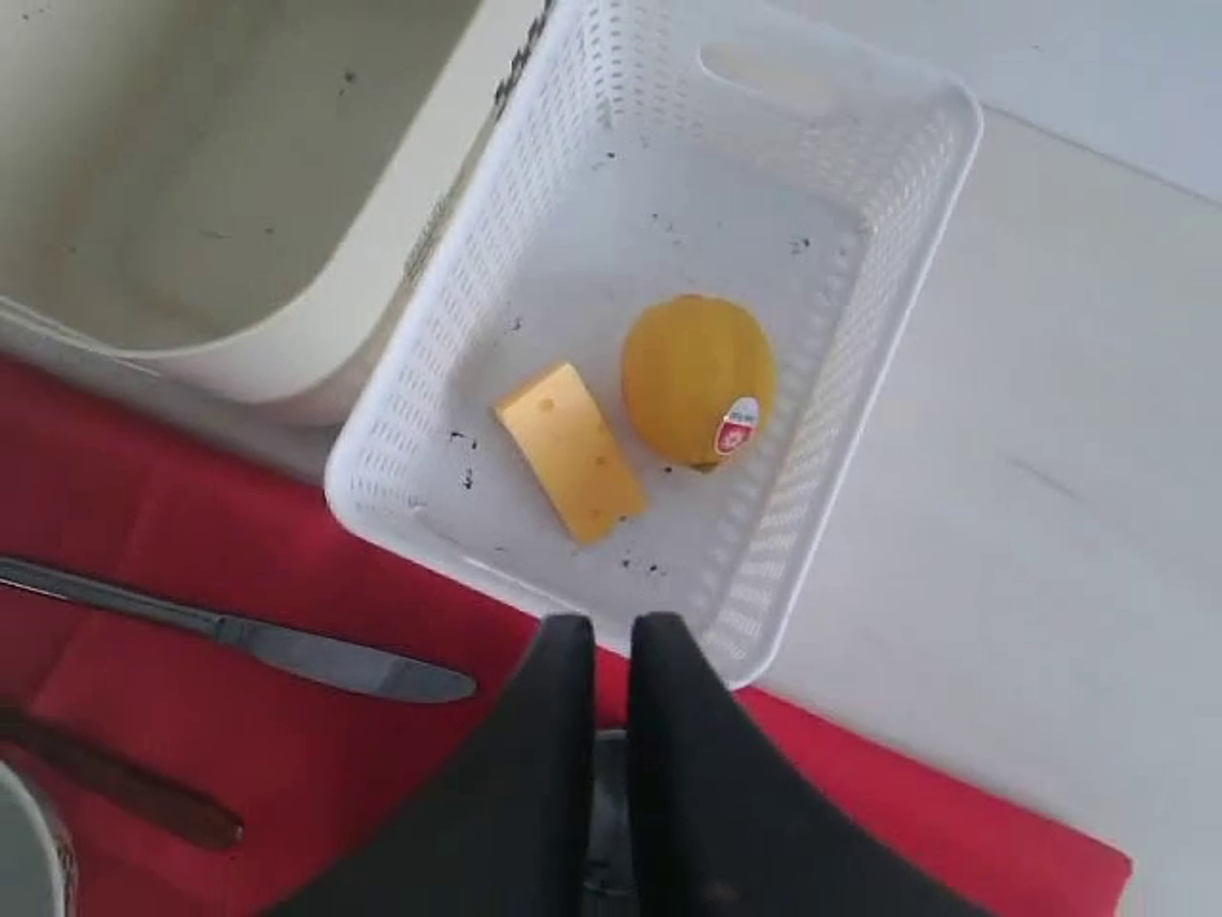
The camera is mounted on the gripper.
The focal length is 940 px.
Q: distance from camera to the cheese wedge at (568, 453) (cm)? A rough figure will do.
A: 35 cm from the camera.
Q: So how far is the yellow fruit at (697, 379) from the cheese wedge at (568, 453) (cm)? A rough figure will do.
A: Roughly 6 cm.
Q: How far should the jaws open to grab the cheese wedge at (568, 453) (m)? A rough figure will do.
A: It measures about 0.03 m.
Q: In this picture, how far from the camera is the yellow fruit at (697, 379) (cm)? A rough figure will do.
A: Depth: 33 cm.
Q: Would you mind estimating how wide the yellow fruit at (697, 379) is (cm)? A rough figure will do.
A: About 6 cm.
